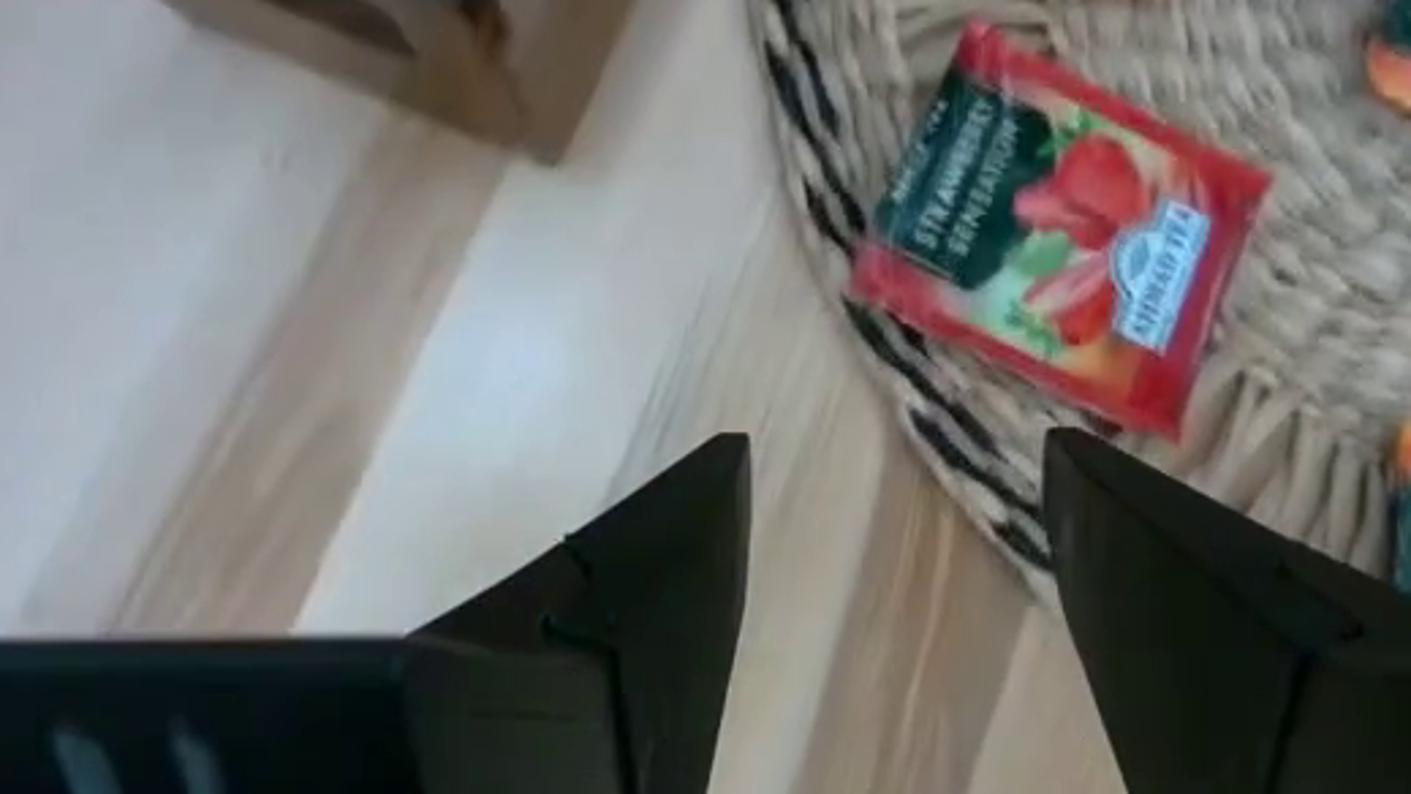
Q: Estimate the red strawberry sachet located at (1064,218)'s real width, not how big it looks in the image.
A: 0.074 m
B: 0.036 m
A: A
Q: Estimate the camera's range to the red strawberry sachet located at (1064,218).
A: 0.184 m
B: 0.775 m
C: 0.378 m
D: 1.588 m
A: A
